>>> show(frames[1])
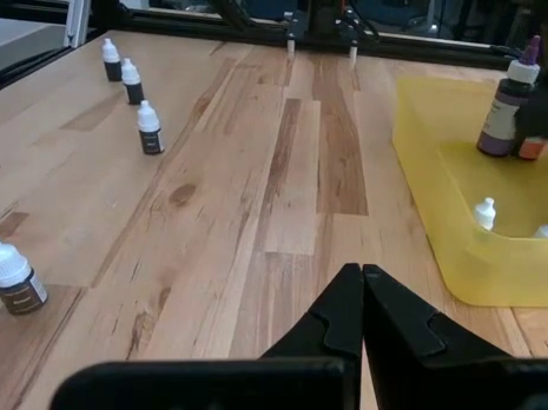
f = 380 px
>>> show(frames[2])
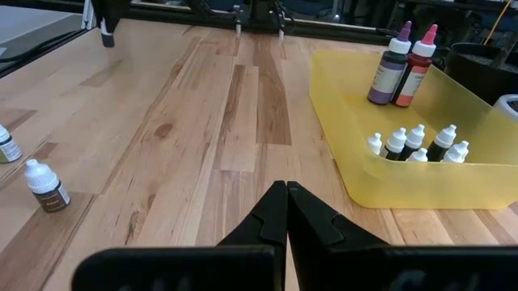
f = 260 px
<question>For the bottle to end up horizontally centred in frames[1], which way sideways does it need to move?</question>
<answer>right</answer>
